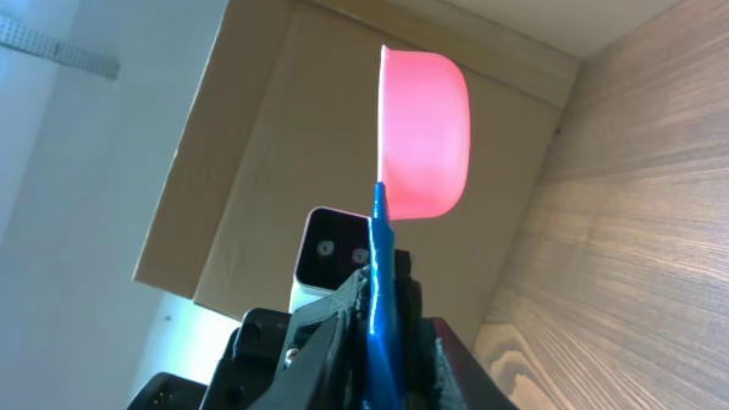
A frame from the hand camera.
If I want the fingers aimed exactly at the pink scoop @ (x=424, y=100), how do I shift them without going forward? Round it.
1 centimeter right, 4 centimeters up
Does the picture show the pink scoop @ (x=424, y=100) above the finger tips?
yes
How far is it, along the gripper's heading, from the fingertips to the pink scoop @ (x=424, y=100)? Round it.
6 centimeters
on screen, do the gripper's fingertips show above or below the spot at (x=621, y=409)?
above
